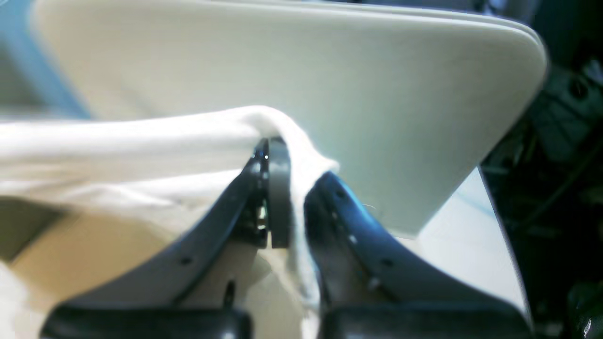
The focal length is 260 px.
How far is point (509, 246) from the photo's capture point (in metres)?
0.537

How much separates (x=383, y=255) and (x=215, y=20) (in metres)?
0.286

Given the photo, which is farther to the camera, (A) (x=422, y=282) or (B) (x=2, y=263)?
(B) (x=2, y=263)

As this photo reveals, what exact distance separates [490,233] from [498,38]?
1.523 feet

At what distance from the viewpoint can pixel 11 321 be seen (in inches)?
17.84

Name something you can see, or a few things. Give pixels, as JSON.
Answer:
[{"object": "t-shirt", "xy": [142, 141]}, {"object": "table", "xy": [330, 70]}]

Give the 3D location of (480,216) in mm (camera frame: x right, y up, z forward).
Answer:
(405, -106, 583)

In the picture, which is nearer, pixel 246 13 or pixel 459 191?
pixel 246 13

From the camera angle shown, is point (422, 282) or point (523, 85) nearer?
point (422, 282)

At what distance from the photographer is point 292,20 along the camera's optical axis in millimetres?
252

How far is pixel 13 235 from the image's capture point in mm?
529

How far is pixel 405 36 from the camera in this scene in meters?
0.249

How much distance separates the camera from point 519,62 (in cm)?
25.4

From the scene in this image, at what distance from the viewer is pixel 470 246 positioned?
1.752 feet

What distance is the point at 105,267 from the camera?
530mm

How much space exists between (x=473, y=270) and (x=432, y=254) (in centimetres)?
8.0

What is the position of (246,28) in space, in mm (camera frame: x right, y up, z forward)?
(-56, 145, 263)
